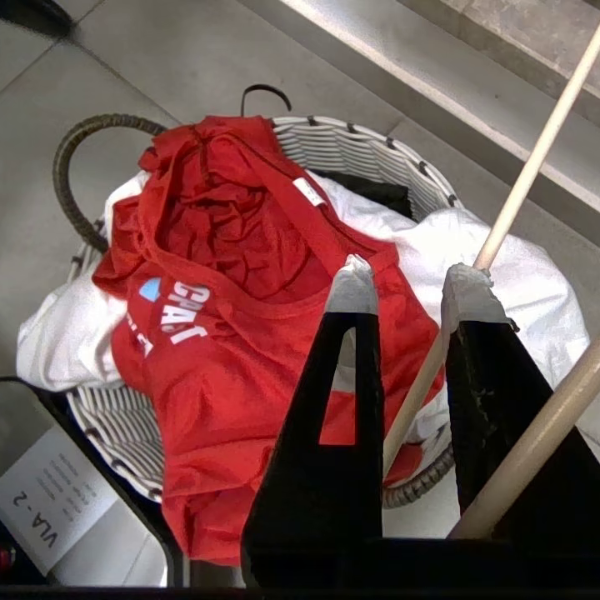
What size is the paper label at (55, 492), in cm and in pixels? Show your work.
Physical size ~ 9.5 cm
Opposite edges: (13, 535), (87, 460)
Apparent size = sqrt((87 - 13)**2 + (535 - 460)**2) = 105 px
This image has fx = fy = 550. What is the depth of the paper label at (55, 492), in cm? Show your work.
Depth = focal length * physical size / apparent size = 550 * 9.5 / 105 = 49.8 cm
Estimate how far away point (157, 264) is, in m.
0.441
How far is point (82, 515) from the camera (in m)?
0.504
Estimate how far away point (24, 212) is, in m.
0.870
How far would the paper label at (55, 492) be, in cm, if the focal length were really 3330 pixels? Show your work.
Depth = focal length * physical size / apparent size = 3330 * 9.5 / 105 = 301.3 cm
